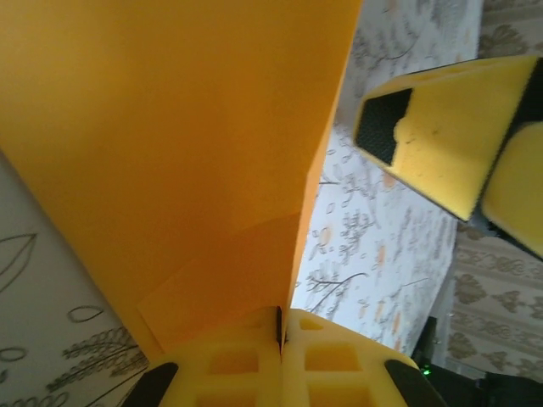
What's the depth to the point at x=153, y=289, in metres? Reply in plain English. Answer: From the lens, the point at x=153, y=289 is about 0.082 m away.
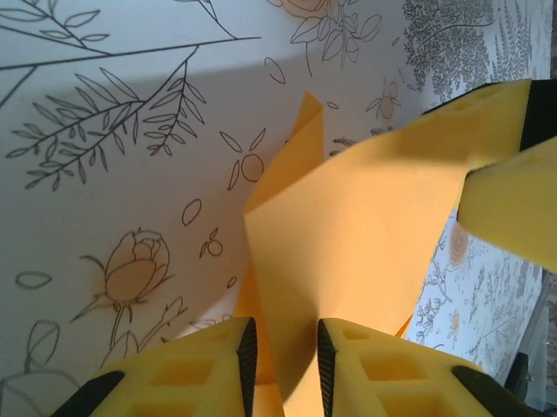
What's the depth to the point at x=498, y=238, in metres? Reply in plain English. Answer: From the lens, the point at x=498, y=238 is about 0.079 m away.
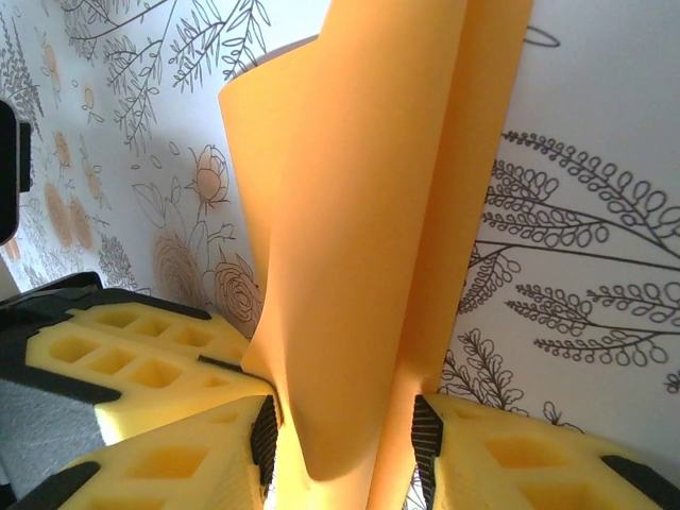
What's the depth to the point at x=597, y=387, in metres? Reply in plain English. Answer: From the lens, the point at x=597, y=387 is about 0.066 m away.
